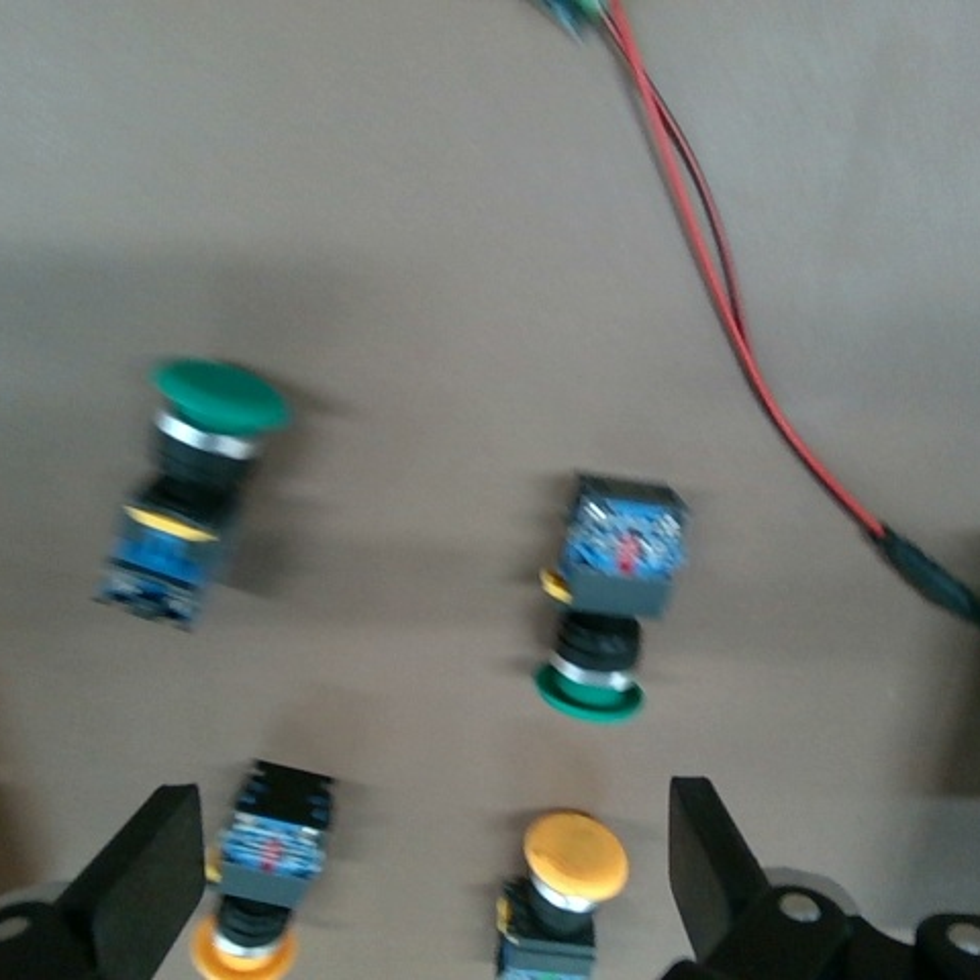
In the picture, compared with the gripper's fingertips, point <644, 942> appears lower.
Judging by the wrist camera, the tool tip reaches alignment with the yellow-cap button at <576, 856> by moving down.
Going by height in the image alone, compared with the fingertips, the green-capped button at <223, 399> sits higher.
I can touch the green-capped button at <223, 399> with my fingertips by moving 7cm to the left, 9cm up and 7cm forward.
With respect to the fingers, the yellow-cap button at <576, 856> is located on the right.
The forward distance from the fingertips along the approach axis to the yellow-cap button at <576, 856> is 13cm.
